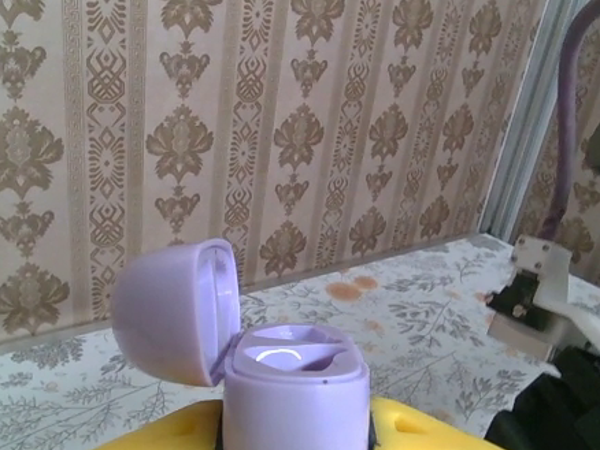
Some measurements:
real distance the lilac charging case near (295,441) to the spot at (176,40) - 45.1 cm
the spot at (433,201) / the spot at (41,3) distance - 57.6 cm
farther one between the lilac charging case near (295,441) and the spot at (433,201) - the spot at (433,201)
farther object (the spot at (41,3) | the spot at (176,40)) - the spot at (176,40)
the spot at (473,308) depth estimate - 62.2 cm
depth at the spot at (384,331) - 55.1 cm
